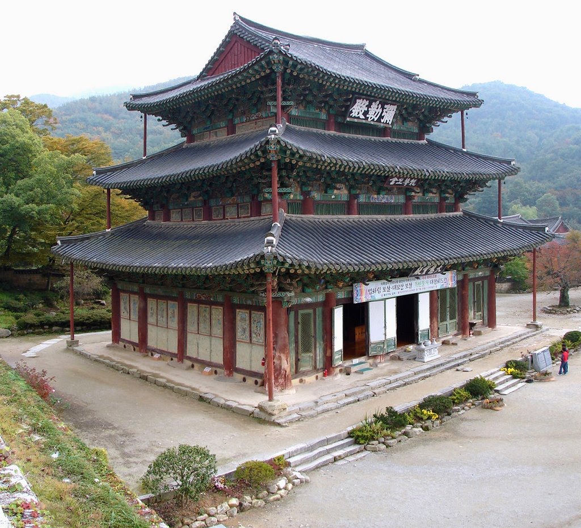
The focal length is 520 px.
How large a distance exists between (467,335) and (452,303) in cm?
192

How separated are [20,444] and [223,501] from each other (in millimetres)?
4294

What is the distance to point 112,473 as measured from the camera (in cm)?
1086

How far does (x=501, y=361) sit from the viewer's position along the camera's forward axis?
22.5m

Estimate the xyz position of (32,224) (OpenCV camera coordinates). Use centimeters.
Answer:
(-1615, -246, 3272)

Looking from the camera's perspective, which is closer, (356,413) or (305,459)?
(305,459)

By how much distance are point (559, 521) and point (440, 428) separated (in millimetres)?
5401

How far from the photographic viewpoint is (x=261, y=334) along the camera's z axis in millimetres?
18016

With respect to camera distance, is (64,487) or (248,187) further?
(248,187)

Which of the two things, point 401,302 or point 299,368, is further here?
point 401,302

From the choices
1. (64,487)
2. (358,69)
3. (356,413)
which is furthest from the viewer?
(358,69)

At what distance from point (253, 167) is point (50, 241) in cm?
2266

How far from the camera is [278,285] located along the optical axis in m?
16.8

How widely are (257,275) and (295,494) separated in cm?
682

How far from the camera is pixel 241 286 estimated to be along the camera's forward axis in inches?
712

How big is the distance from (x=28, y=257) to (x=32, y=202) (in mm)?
4330

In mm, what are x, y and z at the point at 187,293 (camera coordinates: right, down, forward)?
(-4114, 1190, 20922)

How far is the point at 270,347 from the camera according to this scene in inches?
621

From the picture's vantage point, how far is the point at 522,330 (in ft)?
91.3

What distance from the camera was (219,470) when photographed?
12172 millimetres

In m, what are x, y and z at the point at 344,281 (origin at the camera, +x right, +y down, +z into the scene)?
(1.94, 0.62, 18.91)

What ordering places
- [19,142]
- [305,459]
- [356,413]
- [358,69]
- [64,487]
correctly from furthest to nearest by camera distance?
[19,142]
[358,69]
[356,413]
[305,459]
[64,487]

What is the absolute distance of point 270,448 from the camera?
13562 mm
